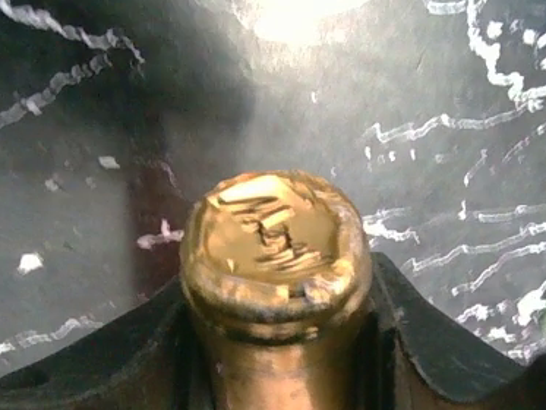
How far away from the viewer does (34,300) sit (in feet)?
0.567

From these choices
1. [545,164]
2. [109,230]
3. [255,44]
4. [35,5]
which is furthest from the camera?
[545,164]

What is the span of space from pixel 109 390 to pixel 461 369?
40 mm

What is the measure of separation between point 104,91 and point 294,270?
6.6 centimetres

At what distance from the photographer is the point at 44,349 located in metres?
0.187

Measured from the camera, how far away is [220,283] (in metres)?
0.097

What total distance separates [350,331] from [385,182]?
0.098 m

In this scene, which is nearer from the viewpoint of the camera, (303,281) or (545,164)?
(303,281)

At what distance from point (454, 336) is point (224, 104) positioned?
0.276 feet

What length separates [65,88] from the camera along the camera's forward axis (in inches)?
5.32

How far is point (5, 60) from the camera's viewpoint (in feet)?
0.415

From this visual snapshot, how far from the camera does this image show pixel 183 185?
6.48 inches

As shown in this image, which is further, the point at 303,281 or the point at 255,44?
the point at 255,44

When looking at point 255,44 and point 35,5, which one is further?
point 255,44

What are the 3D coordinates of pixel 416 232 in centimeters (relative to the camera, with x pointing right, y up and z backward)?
(5.0, -0.9, -21.8)

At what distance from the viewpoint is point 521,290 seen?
0.918ft

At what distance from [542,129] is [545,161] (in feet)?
0.060

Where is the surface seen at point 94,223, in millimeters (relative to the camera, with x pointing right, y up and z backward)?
(-44, -4, -162)

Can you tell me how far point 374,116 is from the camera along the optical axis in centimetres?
17.3

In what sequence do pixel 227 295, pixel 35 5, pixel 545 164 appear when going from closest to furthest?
pixel 227 295 → pixel 35 5 → pixel 545 164

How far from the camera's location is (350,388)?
11.4 centimetres

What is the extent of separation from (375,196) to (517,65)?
0.058 metres

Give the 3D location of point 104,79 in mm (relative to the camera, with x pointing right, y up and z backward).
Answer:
(-35, 27, -137)
